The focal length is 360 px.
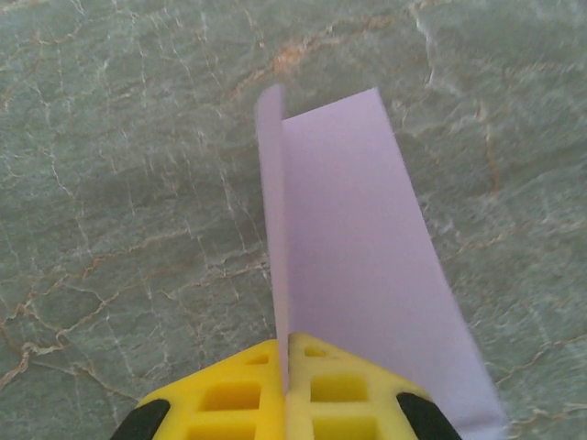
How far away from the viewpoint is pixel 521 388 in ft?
0.390

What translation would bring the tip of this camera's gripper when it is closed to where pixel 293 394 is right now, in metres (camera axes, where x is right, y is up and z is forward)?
(0.000, 0.004, -0.030)

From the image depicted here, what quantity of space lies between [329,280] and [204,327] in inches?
1.88

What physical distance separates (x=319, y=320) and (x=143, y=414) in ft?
0.252

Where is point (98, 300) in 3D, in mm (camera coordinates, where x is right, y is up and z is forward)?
(-69, -29, 131)

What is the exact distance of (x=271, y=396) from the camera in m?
0.063

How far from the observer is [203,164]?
14.5 centimetres

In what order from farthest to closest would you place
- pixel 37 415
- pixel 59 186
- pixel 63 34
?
1. pixel 63 34
2. pixel 59 186
3. pixel 37 415

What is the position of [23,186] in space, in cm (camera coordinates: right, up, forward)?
(-10.7, 1.4, 14.4)

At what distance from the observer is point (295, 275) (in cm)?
13.1

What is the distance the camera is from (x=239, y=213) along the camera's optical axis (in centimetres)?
13.8

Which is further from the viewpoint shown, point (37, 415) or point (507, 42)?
point (507, 42)

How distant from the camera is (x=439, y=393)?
4.69 inches

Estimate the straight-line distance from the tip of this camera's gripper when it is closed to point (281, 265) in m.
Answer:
0.043

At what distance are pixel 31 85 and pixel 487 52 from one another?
7.91 inches

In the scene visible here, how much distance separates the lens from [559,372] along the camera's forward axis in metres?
0.120

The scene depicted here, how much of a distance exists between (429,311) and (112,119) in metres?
0.147

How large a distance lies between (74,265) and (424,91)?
0.512 feet

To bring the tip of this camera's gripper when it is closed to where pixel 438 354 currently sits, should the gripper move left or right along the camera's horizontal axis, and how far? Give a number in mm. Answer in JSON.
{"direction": "right", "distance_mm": 50}

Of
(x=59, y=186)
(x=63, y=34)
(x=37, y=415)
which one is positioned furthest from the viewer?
(x=63, y=34)

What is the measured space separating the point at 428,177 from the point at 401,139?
0.019 meters

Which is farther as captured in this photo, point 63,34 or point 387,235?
point 63,34

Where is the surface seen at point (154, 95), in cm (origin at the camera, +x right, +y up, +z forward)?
(-5.8, 5.4, 15.4)

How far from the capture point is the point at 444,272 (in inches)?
5.12

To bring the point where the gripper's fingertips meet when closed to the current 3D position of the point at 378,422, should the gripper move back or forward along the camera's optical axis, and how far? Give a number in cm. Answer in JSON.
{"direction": "back", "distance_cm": 3.6}

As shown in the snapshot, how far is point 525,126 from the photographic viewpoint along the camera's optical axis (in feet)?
0.478

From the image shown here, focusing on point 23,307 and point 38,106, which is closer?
point 23,307
